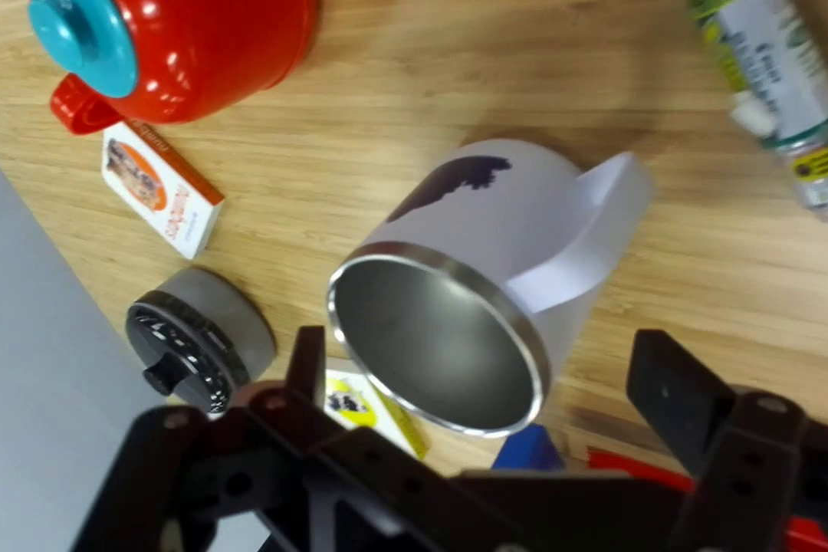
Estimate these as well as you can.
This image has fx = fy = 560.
If you extend the line from the mug at pixel (463, 290) through the teapot at pixel (166, 60) beyond the teapot at pixel (166, 60), does it keep heading right or left horizontally?

Left.

Suppose the lens faces north horizontally: is the teapot at pixel (166, 60) more to the west or east of the image centre?

West.

